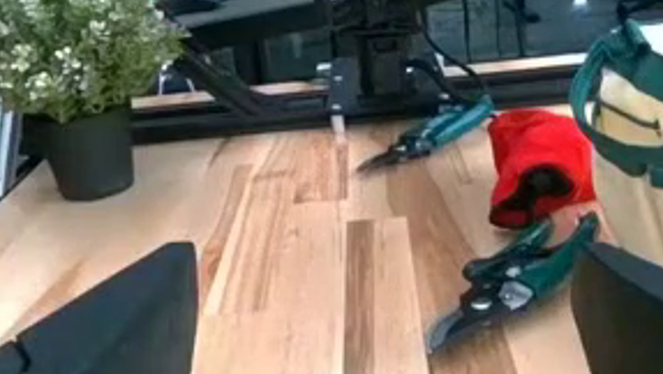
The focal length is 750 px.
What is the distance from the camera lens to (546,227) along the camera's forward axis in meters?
0.47

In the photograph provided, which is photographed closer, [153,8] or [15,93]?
[15,93]

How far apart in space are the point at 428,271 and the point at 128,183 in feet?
1.02

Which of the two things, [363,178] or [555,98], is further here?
[555,98]

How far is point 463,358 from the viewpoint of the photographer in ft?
1.31

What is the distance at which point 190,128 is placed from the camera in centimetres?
78.3

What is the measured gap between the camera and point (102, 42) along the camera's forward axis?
0.56m

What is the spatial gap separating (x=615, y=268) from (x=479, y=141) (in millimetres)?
593

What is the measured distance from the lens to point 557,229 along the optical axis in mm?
497

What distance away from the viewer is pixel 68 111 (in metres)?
0.59

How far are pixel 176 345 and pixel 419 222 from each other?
462 millimetres

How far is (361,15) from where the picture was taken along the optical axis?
1.863 feet

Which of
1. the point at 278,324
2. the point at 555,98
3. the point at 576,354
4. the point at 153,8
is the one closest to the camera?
the point at 576,354

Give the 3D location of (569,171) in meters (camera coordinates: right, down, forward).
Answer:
(0.154, -0.010, 0.485)

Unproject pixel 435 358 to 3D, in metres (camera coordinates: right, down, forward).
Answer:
(0.055, 0.090, 0.403)

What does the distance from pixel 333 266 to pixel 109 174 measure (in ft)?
0.82

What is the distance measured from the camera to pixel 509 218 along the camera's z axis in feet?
1.68

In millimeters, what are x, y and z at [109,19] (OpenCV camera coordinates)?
(-168, -127, 560)

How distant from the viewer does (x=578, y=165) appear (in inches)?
19.55

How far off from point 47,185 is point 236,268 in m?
0.27

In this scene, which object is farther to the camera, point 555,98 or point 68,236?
point 555,98

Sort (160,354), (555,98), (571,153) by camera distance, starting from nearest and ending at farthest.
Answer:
(160,354)
(571,153)
(555,98)

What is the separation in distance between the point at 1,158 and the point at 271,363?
405 mm
